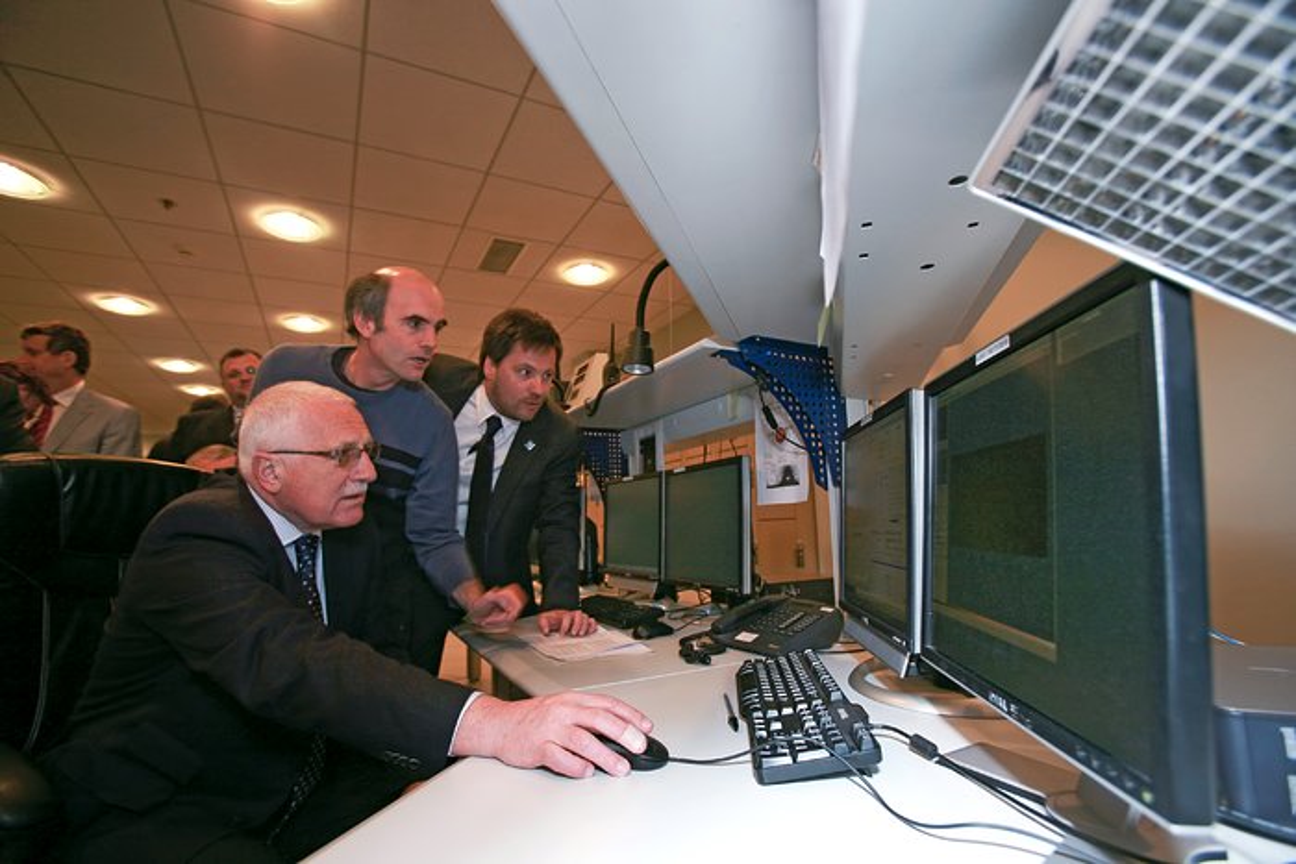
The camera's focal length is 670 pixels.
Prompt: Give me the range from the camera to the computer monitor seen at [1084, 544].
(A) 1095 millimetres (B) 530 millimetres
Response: B

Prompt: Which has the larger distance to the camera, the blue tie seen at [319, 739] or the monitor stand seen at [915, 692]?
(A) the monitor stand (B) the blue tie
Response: B

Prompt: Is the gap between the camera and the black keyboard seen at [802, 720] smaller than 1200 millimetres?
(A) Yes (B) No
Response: A

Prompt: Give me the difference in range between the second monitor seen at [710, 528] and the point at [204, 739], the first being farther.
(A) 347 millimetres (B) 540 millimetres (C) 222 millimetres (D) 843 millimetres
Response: B

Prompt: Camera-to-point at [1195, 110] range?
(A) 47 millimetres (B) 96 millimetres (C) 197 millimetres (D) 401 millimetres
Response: D

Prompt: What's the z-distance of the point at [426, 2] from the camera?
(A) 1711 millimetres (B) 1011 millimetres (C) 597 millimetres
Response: A

